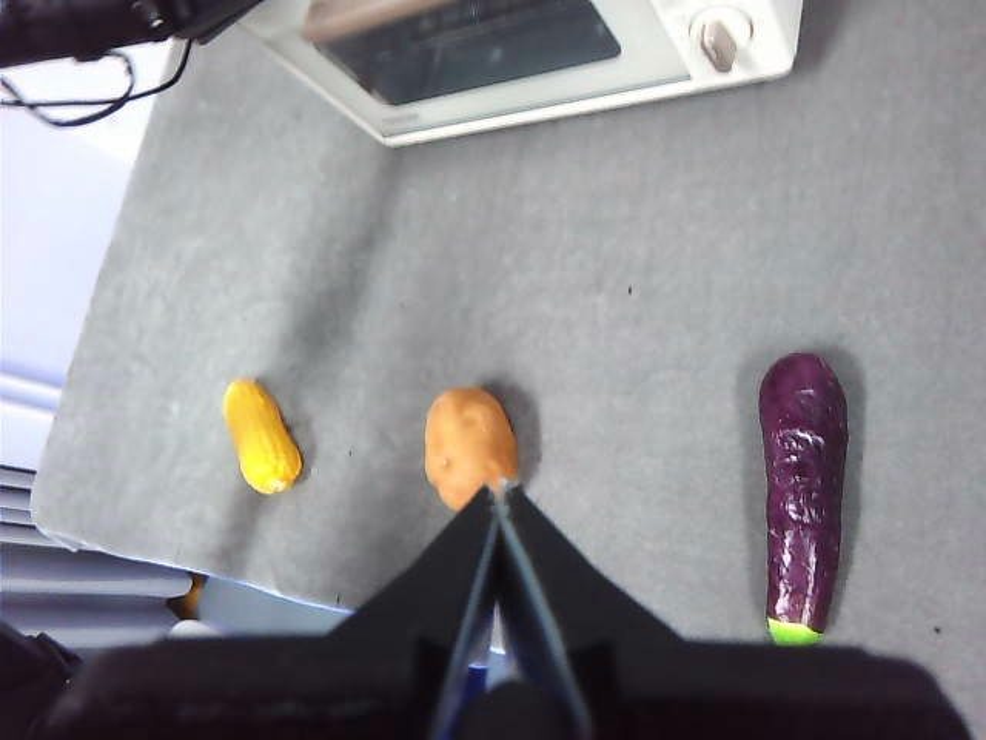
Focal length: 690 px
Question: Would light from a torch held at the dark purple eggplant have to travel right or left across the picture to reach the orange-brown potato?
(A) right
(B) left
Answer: B

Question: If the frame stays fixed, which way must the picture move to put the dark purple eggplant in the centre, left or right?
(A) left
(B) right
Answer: A

